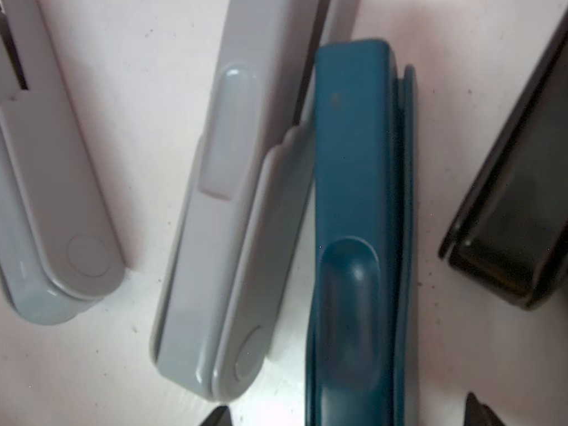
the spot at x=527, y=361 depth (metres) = 0.101
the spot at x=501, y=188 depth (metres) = 0.079
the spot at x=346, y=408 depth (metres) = 0.089
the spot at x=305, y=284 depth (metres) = 0.136
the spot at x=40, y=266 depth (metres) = 0.151
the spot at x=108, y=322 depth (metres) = 0.176
